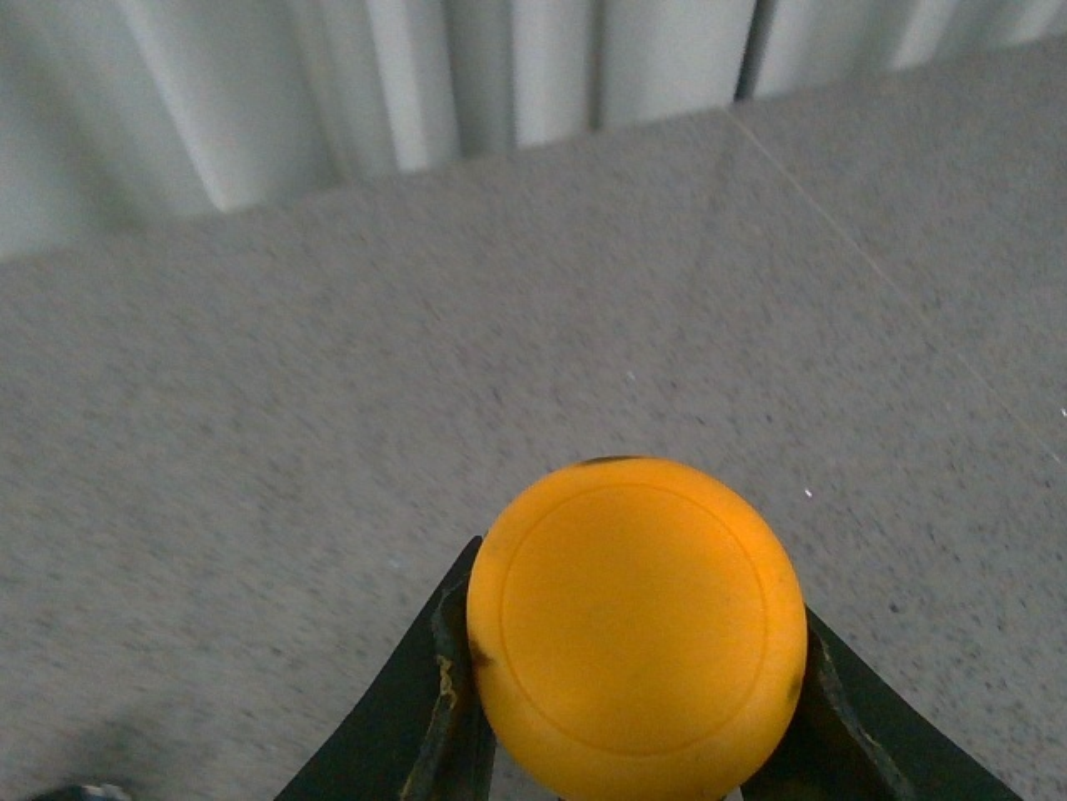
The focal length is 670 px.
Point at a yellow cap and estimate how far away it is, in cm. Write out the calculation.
Position in the image: (639, 626)
Endpoints: (469, 629), (806, 629)
Span in pixels = 806 - 469 = 337 px
Real span: about 3.8 cm
Distance = focal length * real span / span in pixels = 670 * 3.8 / 337 = 7.6 cm
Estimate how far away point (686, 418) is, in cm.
30.4
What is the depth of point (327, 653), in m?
0.24
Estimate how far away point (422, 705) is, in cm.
6.5
